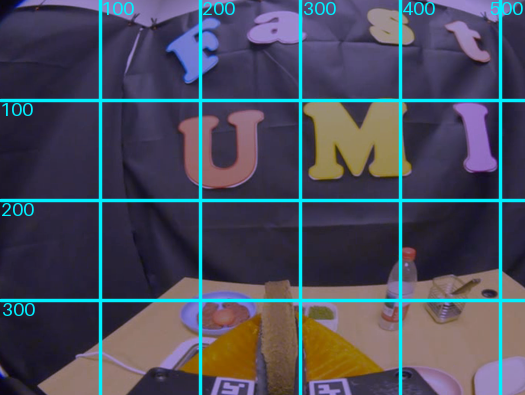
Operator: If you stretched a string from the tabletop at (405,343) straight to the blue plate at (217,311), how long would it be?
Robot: approximately 0.463 meters
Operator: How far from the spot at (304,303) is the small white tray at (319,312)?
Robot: approximately 0.060 meters
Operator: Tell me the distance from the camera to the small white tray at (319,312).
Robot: approximately 0.554 meters
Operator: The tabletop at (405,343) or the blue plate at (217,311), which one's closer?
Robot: the tabletop
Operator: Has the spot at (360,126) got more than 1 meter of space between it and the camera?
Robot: no
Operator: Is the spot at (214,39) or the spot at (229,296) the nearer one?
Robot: the spot at (229,296)
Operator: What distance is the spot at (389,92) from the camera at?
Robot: approximately 0.723 meters
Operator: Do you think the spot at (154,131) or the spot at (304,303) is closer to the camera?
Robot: the spot at (304,303)
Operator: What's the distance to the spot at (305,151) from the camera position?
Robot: approximately 0.827 meters
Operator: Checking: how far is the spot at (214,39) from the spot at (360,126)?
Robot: approximately 0.751 meters
